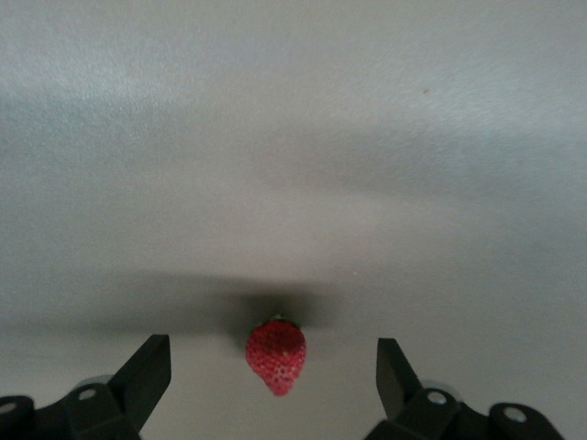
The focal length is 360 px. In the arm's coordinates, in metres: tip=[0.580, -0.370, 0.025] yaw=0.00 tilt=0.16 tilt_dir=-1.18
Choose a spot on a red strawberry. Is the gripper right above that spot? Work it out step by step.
Red strawberry: at (276, 344)
Spot straight below the gripper: (274, 351)
Gap right in the picture ≈ 0.001 m
Gap up in the picture ≈ 0.002 m
Picture right, in the arm's axes = (cos(yaw), sin(yaw)) = (cos(0.00), sin(0.00)) = (1.000, 0.000)
Picture up, in the arm's axes = (-sin(yaw), cos(yaw)) = (0.000, 1.000)
Move = gap right · picture right + gap up · picture up = 0.001 · (1.000, 0.000) + 0.002 · (0.000, 1.000) = (0.001, 0.002) m
New position = tip + move = (0.580, -0.370) + (0.001, 0.002) = (0.581, -0.368) m
Distance to move = √(0.001² + 0.002²) = 0.002 m
Lined up (within 0.02 m)? 0.002 < 0.02, so yes
